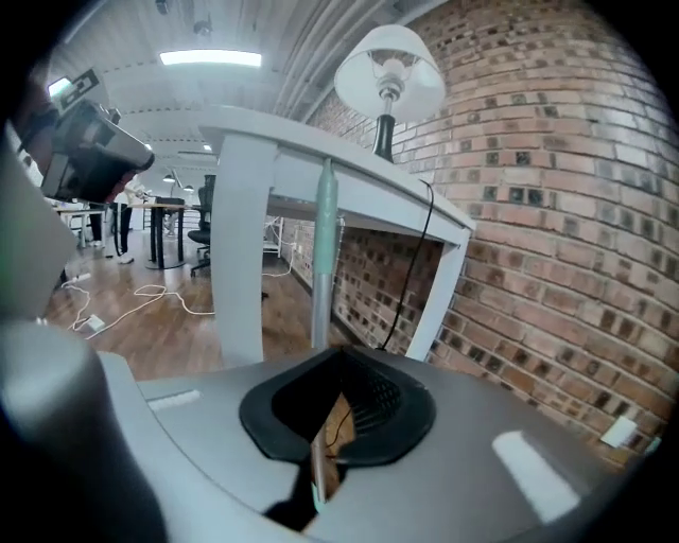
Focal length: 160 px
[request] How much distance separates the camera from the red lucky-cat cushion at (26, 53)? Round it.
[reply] I'd need a view that shows the red lucky-cat cushion, and this one doesn't.
[request] Do you have the pale teal handle in sight? Yes or no?
[reply] Yes.
